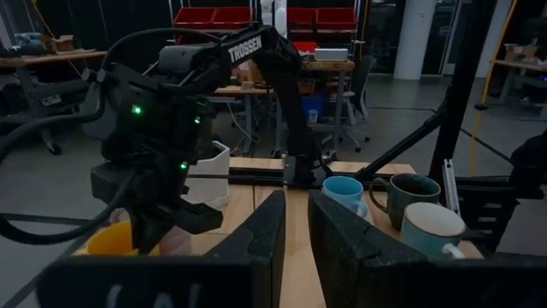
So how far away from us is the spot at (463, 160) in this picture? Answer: Estimated at 2.83 meters.
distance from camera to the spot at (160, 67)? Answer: Close to 0.34 meters.
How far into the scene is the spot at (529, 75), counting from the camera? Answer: About 4.42 meters from the camera.
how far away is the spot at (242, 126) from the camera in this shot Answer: I'd estimate 3.71 meters.
